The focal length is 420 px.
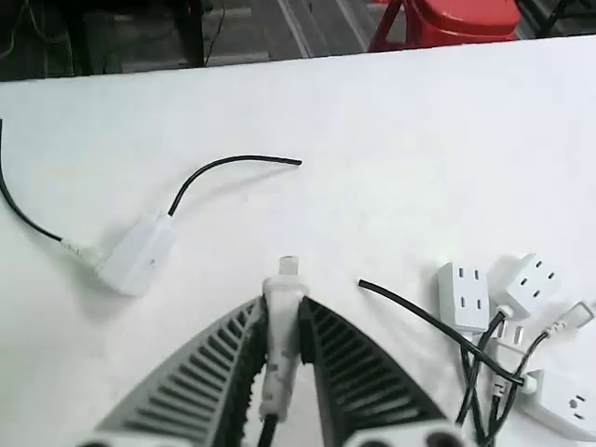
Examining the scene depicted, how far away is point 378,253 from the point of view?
303 millimetres

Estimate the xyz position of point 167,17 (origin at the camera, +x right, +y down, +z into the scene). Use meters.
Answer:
(-0.361, -0.599, 1.264)

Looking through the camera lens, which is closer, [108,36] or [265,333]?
[265,333]

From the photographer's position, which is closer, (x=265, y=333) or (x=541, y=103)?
(x=265, y=333)

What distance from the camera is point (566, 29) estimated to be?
139.8 centimetres

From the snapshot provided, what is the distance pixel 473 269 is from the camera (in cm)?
29.7

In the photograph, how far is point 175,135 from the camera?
31.9cm

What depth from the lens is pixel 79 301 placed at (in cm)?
26.2

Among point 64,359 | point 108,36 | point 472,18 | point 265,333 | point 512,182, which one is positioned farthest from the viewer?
point 108,36

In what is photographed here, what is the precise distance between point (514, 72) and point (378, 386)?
399 millimetres

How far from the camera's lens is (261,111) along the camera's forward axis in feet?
1.107

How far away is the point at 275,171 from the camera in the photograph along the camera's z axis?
319 millimetres

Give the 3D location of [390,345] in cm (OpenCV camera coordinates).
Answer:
(6.6, 8.3, 27.7)

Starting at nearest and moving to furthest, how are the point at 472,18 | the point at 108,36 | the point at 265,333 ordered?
the point at 265,333 → the point at 472,18 → the point at 108,36

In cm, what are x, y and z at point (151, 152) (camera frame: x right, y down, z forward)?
(-10.1, -4.9, 31.1)

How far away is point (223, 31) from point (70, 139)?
1109 millimetres

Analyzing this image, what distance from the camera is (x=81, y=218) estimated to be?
28.4cm

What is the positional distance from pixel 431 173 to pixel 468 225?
0.049m

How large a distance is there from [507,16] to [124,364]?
0.992 metres

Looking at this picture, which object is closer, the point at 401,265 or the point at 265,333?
the point at 265,333

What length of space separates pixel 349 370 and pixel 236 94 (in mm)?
282

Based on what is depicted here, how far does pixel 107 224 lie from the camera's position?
28.5 centimetres

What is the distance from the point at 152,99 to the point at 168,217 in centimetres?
10.9
